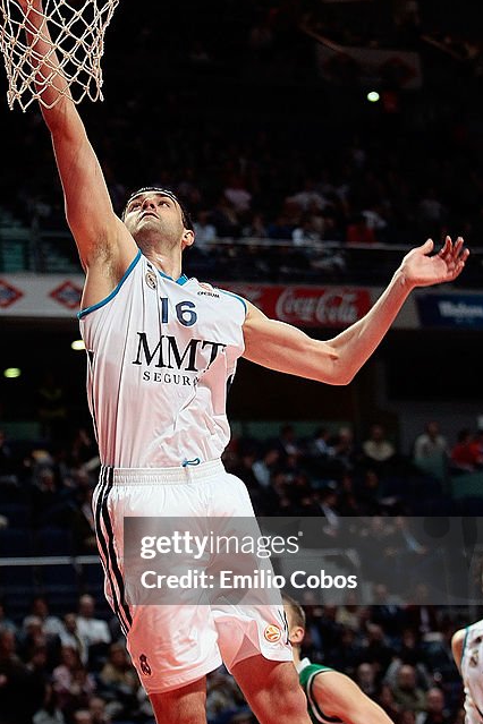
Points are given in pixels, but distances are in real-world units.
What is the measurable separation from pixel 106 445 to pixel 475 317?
15.9 m

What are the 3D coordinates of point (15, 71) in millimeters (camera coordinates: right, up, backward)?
(-792, 1017, -5027)

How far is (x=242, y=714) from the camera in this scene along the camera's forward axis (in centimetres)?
1243

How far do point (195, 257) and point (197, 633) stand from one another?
13596mm

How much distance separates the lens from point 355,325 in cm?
543

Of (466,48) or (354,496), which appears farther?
(466,48)

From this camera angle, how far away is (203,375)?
5088 millimetres

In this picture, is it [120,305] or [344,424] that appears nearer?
[120,305]

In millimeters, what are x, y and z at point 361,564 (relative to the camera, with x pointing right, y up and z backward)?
(1281, -2176, -15461)

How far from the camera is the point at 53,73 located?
486 centimetres

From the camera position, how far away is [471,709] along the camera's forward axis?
735 cm

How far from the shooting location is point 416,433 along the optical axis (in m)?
23.5

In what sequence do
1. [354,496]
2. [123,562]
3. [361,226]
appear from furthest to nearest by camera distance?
[361,226] > [354,496] > [123,562]

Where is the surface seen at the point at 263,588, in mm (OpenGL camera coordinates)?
(74, -759, -4821)

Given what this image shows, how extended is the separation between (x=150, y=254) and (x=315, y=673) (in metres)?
2.16

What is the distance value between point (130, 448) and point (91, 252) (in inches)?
27.0

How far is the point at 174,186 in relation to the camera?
2057 cm

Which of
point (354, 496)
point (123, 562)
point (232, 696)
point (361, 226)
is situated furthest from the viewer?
point (361, 226)

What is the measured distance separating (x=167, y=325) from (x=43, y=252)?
12.9 meters

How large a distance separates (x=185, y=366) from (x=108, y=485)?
0.50 metres

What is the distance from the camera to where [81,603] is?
13597 mm

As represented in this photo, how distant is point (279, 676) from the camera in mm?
4708

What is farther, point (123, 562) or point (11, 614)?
point (11, 614)
